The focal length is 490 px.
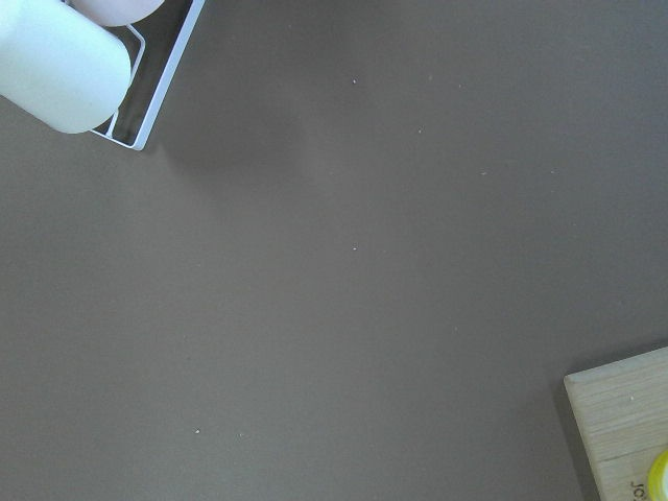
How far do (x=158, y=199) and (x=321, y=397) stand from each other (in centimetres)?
21.1

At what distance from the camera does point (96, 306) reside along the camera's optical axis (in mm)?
410

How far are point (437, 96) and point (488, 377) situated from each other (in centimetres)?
22.4

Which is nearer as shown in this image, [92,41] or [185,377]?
[92,41]

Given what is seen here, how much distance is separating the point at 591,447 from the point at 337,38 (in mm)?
367

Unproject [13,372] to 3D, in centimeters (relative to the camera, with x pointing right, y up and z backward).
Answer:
(-27.8, -10.3, -41.8)

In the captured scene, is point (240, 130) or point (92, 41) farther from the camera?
point (240, 130)

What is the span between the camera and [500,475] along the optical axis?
0.381 meters

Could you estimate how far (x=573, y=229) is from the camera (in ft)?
1.224

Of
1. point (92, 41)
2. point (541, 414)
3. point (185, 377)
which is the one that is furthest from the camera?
point (185, 377)

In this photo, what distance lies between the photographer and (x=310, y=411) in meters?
0.394

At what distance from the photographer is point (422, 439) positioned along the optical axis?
0.386 metres

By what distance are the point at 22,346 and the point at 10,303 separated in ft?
0.126

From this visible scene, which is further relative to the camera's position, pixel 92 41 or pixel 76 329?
pixel 76 329

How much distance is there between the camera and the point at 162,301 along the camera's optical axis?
405 mm

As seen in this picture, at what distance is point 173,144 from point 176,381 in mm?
197

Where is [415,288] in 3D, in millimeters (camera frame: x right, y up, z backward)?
(65, -28, -385)

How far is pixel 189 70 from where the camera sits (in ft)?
1.311

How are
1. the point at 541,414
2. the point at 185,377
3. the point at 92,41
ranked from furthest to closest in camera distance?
the point at 185,377 → the point at 541,414 → the point at 92,41

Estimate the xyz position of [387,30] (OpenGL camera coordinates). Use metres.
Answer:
(0.042, 0.176, -0.384)

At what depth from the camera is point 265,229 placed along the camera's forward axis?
1.298 feet

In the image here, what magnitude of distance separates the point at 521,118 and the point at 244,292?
258 millimetres

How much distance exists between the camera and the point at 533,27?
1.225 feet
